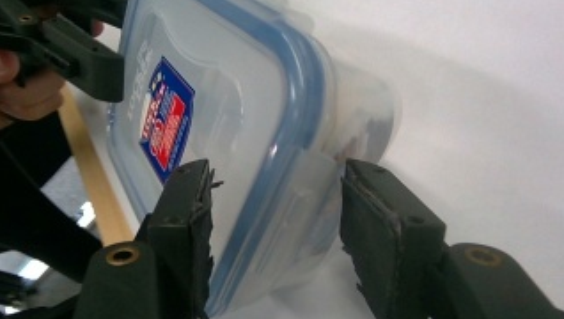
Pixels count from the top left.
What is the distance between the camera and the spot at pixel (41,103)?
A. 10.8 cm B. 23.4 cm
B
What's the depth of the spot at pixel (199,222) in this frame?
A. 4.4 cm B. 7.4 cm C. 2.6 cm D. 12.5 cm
B
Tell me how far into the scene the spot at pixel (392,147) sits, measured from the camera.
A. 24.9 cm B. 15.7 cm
B
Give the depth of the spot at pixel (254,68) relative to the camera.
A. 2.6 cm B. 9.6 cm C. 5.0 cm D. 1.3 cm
B
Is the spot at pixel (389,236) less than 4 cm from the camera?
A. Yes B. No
B
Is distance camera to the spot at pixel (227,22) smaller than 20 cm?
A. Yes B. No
A
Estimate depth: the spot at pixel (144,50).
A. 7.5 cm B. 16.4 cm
B
